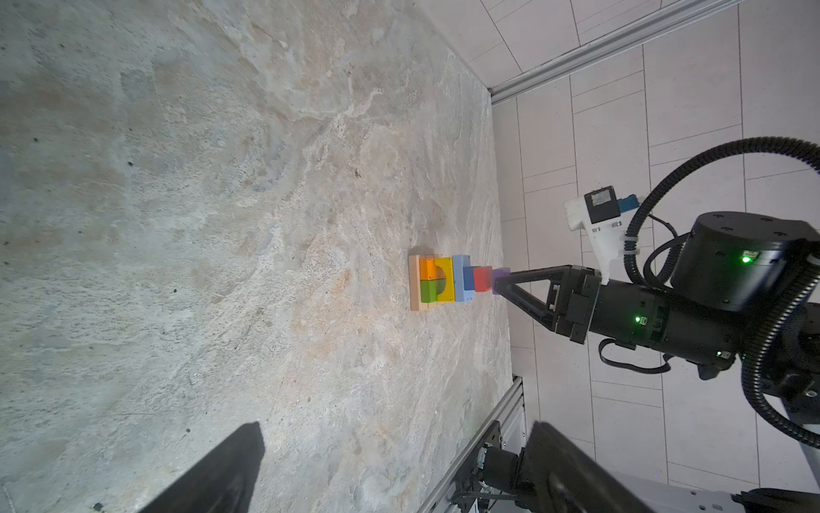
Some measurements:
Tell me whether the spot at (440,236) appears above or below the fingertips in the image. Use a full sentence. The spot at (440,236) appears above the fingertips in the image.
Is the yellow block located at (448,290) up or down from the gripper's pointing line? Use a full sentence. In the gripper's own frame, pointing straight at the yellow block located at (448,290) requires the gripper to move down.
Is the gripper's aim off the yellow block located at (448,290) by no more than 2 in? no
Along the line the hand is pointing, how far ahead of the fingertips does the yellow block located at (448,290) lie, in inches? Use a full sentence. The axial distance from the jaws to the yellow block located at (448,290) is 11.3 in.
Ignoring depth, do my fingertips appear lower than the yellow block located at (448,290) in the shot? Yes.
